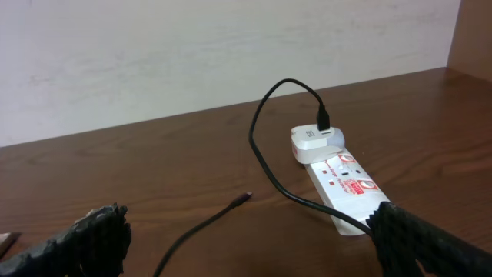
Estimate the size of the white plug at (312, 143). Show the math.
Physical size ≈ 6.9 cm
Endpoints: (293, 146), (344, 139)
Apparent size = √((344 − 293)² + (146 − 139)²) = 51 px
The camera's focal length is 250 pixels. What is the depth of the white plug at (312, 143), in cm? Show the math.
Depth = focal length × physical size ÷ apparent size = 250 × 6.9 ÷ 51 = 33.8 cm
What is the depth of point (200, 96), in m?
0.597
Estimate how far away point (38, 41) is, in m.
0.510
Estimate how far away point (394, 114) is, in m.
0.463
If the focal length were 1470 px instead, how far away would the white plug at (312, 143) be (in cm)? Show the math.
Depth = focal length × physical size ÷ apparent size = 1470 × 6.9 ÷ 51 = 198.9 cm
